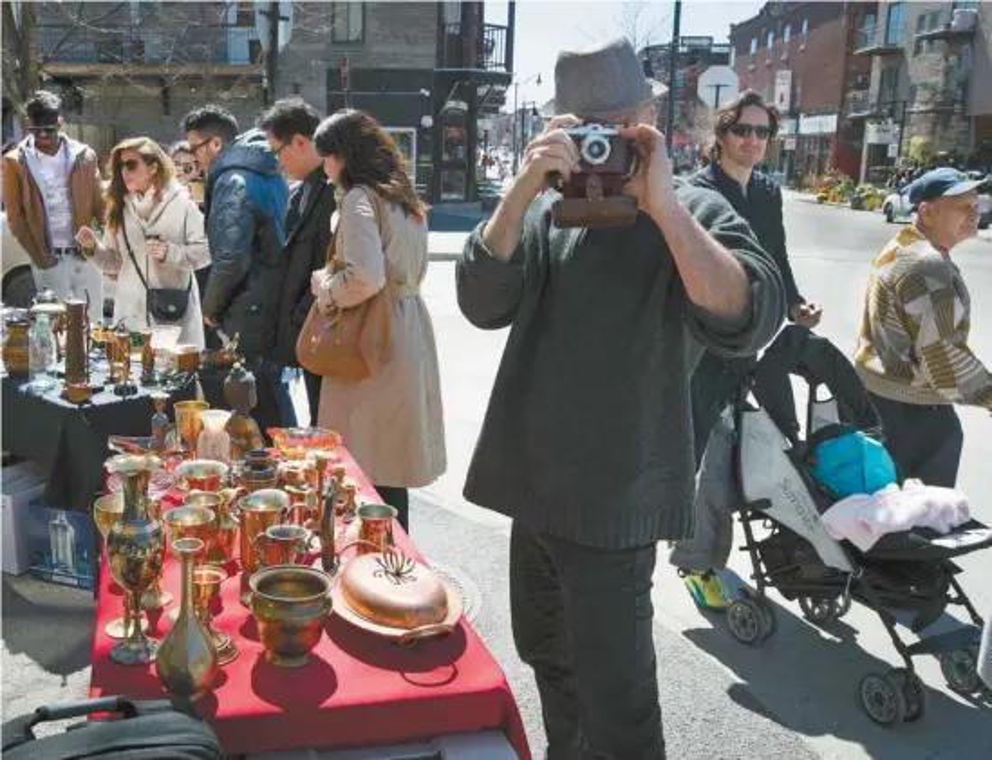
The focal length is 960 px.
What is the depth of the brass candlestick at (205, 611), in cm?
205.9
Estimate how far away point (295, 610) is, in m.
1.86
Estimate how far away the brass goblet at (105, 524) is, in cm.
233.4
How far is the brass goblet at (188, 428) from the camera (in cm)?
316.8
